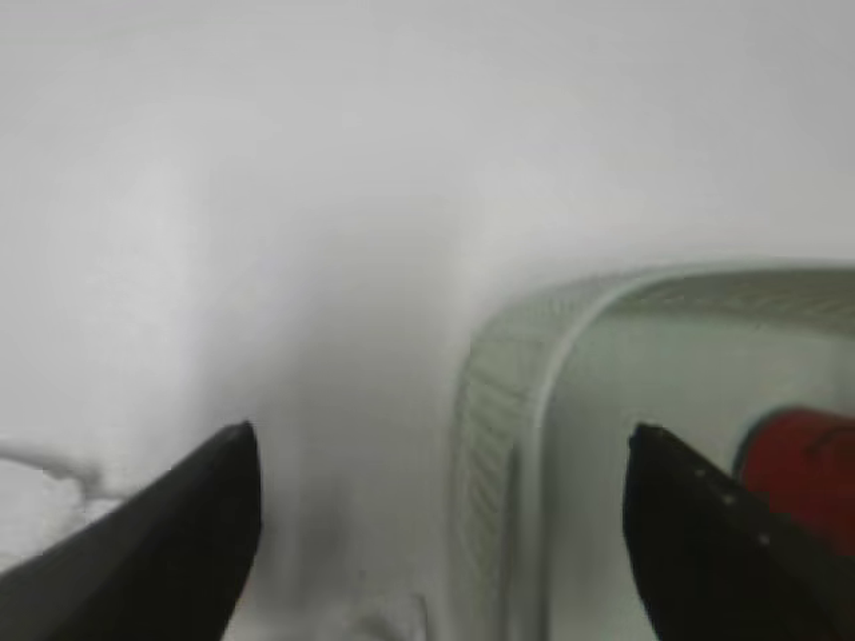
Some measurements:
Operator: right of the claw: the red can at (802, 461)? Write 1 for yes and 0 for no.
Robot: 1
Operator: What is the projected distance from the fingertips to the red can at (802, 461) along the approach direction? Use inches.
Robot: The approach-axis offset between the TCP and the red can at (802, 461) is 3.8 in.
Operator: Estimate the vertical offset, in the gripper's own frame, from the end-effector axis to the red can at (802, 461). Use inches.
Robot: The gripper's vertical error to the red can at (802, 461), expressed in its own frame, is 2.4 in down.
